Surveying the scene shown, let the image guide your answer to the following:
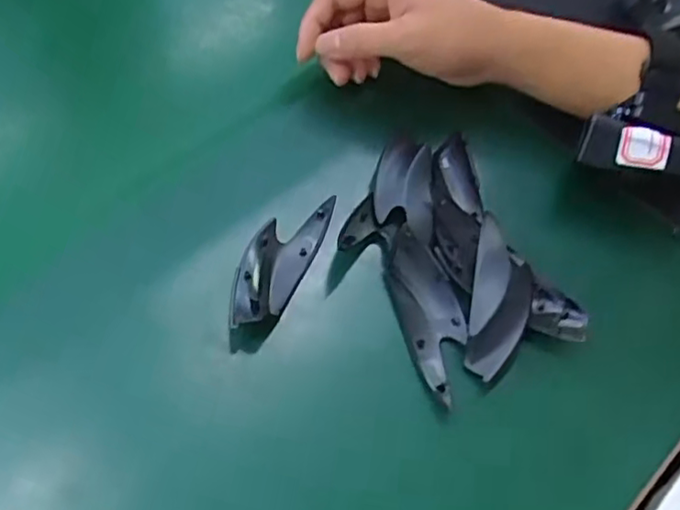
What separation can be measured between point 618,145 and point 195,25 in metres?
0.555

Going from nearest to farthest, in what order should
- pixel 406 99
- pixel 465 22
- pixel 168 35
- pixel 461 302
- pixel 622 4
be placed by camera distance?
1. pixel 461 302
2. pixel 465 22
3. pixel 406 99
4. pixel 622 4
5. pixel 168 35

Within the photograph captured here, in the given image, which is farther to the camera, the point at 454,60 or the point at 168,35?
the point at 168,35

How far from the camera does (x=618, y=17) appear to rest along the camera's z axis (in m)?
0.547

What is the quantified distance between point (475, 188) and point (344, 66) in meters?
0.116

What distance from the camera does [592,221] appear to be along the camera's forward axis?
0.407 metres

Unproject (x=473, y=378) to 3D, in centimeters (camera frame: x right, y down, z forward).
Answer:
(6.9, 6.4, 33.9)

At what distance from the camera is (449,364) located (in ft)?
1.130

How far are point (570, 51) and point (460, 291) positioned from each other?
0.168 m

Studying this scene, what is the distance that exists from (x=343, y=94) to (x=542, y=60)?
0.128 m

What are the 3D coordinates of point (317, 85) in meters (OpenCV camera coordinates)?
(-0.016, -0.118, 0.446)

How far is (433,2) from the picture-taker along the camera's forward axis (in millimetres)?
405

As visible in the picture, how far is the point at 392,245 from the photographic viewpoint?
1.198ft

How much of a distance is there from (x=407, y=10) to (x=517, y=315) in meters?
0.201

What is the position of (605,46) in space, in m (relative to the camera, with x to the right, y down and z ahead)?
(0.163, -0.129, 0.414)

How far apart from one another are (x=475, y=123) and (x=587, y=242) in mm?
103

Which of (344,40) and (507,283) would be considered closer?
(507,283)

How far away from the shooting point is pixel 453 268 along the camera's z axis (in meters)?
0.366

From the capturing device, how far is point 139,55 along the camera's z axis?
0.927 m

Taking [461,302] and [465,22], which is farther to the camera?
[465,22]

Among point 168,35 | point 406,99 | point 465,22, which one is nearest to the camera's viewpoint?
point 465,22

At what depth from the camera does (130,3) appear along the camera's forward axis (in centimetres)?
77.3

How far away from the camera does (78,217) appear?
96.6 centimetres
